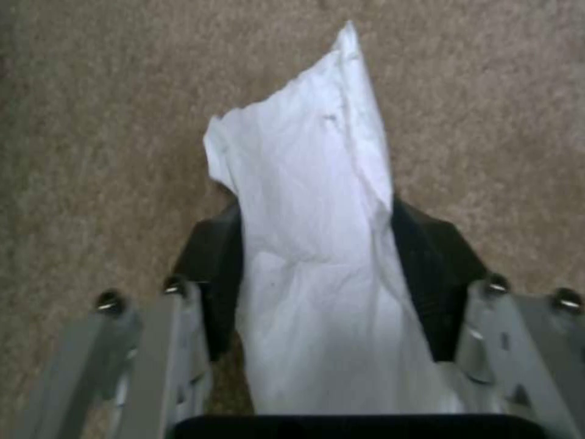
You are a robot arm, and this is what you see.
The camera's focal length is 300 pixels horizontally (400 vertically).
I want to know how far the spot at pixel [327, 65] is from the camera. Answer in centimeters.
14.8 centimeters

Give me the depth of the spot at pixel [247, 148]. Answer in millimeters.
140 millimeters

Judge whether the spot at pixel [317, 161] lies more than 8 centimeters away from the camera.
yep

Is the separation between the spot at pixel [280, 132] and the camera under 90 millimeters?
nope

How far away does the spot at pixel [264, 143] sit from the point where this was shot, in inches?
5.5 inches

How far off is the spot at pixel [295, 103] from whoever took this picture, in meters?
0.145 meters

